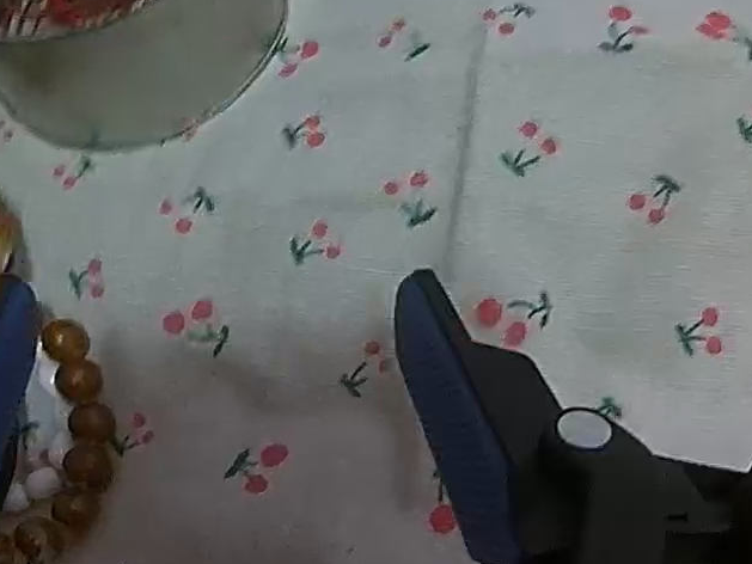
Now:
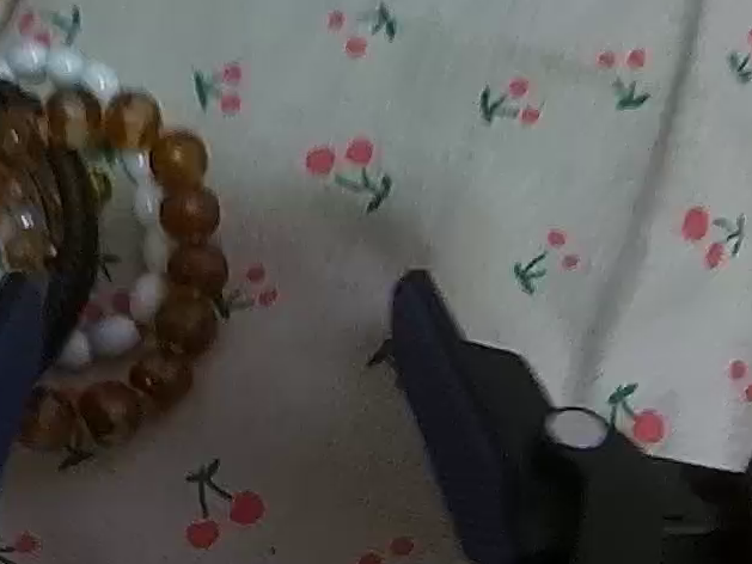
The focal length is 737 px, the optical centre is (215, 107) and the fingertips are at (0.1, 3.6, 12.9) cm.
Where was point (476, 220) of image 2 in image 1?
[303, 346]
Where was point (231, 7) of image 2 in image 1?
[87, 212]
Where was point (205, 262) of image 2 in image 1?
[93, 418]
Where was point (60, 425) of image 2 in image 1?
out of view
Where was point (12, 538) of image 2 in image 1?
out of view
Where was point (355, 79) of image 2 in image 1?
[188, 252]
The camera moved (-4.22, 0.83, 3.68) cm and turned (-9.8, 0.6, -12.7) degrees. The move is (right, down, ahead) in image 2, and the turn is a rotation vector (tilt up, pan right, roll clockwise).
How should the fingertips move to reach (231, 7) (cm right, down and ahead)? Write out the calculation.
Match in image 1: (87, 212)
Lens distortion: small
With the camera's turn undone = (87, 212) rotated by (9.8, -0.6, 12.7) degrees = (74, 55)
Shift in x = 74 − 231 = -157 px
Pixels from centre = 74 − 215 = -141 px
Depth = (focal length × move right − pixels from centre × move ahead) ÷ shift = (737 × (-4.22) − (-141) × 3.68) ÷ (-157) = (-3110.14 − (-518.88)) ÷ (-157) = -2591.26 ÷ (-157) = 16.5 cm
Right of the camera = (x − centre x) × depth ÷ focal length = (231 − 215) × 16.5 ÷ 737 = 0.4 cm
Down from the camera = (y − centre y) × depth ÷ focal length = (7 − 107) × 16.5 ÷ 737 = -2.2 cm
Offset = (right, down, depth) − fingertips = (0.4, -2.2, 16.5) − (0.1, 3.6, 12.9) = (0.3, -5.8, 3.6) cm
Would the fingertips close on that exact spot? no
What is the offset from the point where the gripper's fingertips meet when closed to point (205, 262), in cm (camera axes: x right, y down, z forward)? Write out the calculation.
Match in image 1: (93, 418)
Lens distortion: too large to triangulate
Depth ≈ 13.9 cm
Right of the camera = (x − centre x) × depth ÷ focal length = (205 − 215) × 13.9 ÷ 737 = -0.2 cm
Down from the camera = (y − centre y) × depth ÷ focal length = (262 − 107) × 13.9 ÷ 737 = 2.9 cm
Offset = (right, down, depth) − fingertips = (-0.2, 2.9, 13.9) − (0.1, 3.6, 12.9) = (-0.3, -0.7, 1.0) cm
Would the fingertips close on that exact spot? maybe
